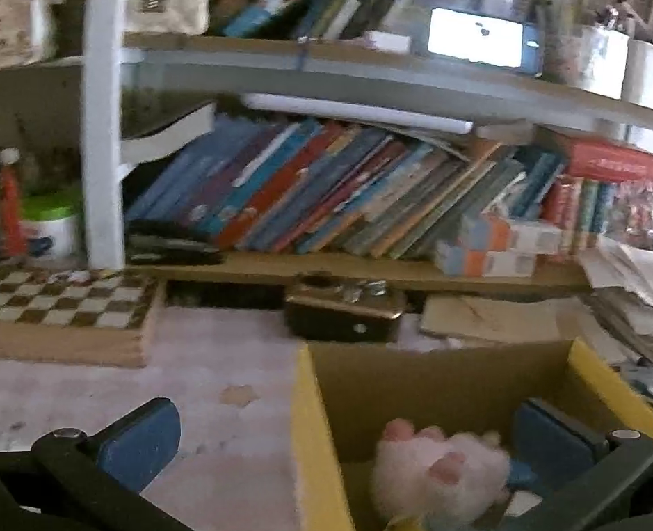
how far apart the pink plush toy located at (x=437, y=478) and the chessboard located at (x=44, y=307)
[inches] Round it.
approximately 17in
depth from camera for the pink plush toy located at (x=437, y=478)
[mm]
approximately 301mm
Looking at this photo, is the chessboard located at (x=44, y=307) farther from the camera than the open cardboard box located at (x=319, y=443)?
yes
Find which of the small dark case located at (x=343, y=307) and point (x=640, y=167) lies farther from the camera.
point (x=640, y=167)
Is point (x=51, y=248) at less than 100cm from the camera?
yes
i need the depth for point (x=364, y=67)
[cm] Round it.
approximately 66cm
